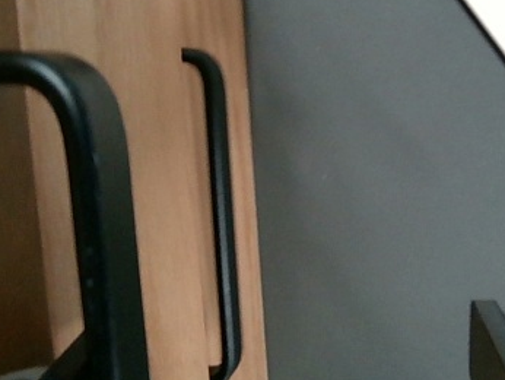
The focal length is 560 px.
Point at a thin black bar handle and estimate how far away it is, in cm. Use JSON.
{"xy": [212, 75], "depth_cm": 26.3}
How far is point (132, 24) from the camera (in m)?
0.205
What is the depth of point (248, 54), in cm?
39.5
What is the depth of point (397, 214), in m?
0.386
